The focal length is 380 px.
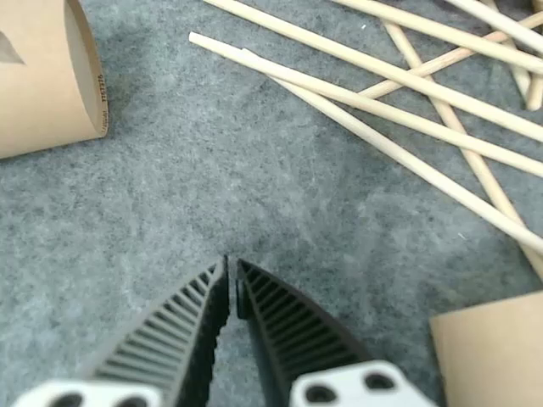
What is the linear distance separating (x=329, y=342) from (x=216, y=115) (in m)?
0.106

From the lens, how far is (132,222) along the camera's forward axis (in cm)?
15.1

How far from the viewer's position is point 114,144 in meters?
0.158

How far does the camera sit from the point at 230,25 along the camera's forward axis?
16.8 cm

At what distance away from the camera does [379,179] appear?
0.501 ft

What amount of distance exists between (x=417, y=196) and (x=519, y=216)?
0.130 feet

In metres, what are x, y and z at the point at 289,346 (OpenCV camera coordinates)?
(0.005, 0.032, 0.087)

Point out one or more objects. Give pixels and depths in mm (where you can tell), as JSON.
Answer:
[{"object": "grey mat", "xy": [212, 187], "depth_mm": 153}, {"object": "paper cup", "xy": [42, 76]}, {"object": "wooden chopsticks", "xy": [366, 101], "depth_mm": 155}]

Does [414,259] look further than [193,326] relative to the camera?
Yes

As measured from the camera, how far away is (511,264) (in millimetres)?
145

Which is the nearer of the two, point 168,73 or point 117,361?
point 117,361

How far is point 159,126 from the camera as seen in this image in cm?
15.9

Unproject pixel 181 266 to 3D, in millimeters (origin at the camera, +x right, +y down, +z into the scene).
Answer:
(-34, 23, 146)

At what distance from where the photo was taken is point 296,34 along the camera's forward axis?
0.163 m

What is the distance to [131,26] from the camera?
0.169 m

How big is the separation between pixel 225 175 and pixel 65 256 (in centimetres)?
6.9

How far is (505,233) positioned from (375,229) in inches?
1.94

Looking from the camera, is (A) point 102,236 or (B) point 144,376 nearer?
(B) point 144,376
